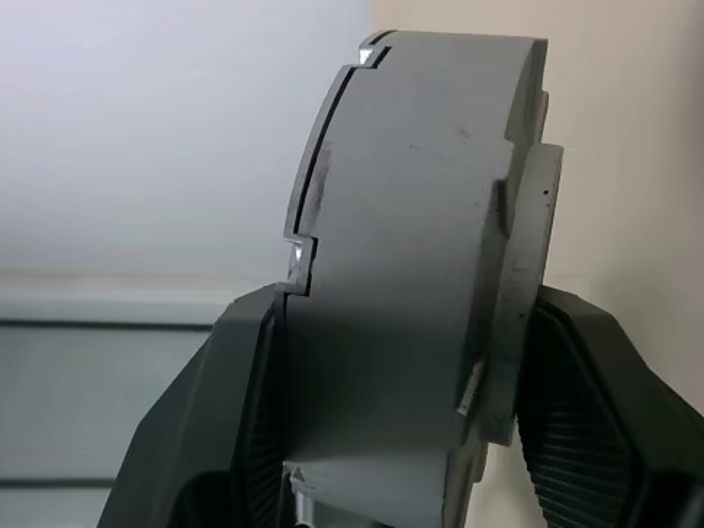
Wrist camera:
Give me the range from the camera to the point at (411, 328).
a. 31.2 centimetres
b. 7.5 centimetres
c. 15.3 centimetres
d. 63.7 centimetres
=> b.
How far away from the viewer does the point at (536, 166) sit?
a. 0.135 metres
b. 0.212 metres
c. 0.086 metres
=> c.
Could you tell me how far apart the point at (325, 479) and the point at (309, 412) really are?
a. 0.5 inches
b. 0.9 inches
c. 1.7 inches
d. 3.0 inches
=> a.
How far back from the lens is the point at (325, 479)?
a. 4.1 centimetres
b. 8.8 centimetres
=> b.
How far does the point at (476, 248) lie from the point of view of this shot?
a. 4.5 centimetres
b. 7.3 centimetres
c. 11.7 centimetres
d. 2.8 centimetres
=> b.
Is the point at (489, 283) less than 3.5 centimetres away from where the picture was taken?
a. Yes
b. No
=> b.
